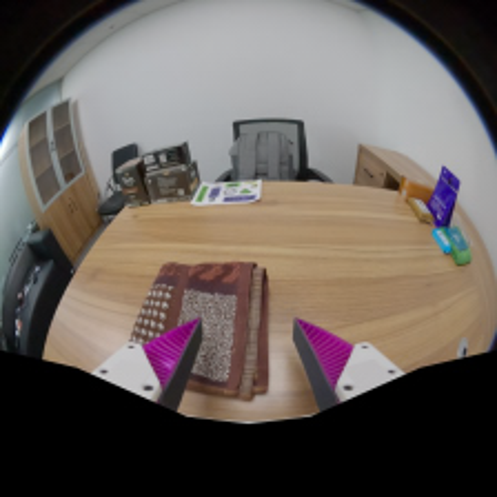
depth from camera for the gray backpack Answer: Roughly 87.7 centimetres.
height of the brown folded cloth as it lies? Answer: Roughly 5.5 centimetres.
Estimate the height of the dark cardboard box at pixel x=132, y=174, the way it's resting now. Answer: Roughly 14.3 centimetres.
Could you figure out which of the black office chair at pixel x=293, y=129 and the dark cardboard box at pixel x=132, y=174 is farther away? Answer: The black office chair.
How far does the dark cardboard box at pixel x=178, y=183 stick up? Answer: Roughly 9.6 centimetres.
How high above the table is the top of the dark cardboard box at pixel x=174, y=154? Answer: Roughly 16.3 centimetres.
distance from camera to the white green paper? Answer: Roughly 55.0 centimetres.
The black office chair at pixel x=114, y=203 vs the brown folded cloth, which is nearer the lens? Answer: The brown folded cloth.
